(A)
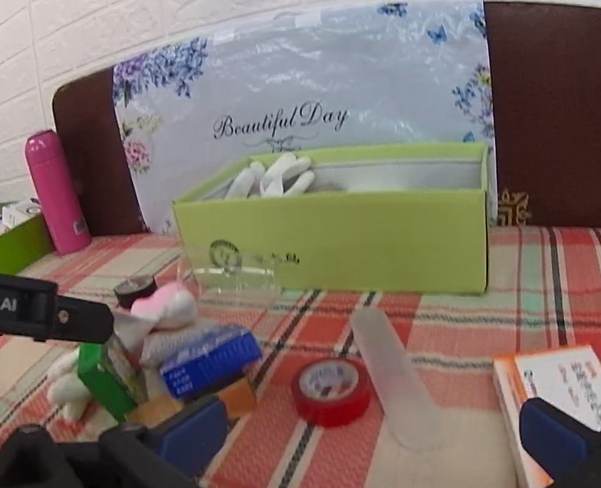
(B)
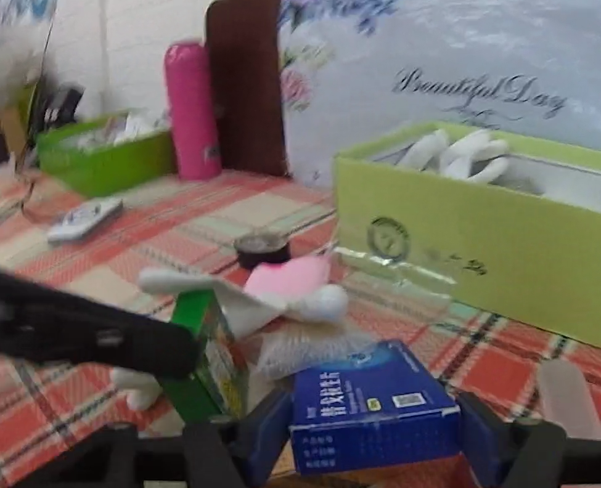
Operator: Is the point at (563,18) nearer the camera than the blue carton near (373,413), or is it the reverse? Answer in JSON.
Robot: {"value": "blue carton near (373,413)"}
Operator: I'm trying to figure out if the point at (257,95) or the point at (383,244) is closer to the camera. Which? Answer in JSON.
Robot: {"value": "point at (383,244)"}
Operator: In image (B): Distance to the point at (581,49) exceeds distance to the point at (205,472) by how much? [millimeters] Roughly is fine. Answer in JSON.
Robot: {"value_mm": 239}
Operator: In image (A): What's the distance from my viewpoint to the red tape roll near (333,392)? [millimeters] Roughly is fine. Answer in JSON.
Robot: {"value_mm": 257}
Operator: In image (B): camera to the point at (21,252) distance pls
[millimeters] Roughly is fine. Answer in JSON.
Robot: {"value_mm": 456}
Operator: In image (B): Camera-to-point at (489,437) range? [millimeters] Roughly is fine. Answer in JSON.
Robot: {"value_mm": 92}
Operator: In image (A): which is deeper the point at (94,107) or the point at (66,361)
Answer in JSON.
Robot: {"value": "point at (94,107)"}
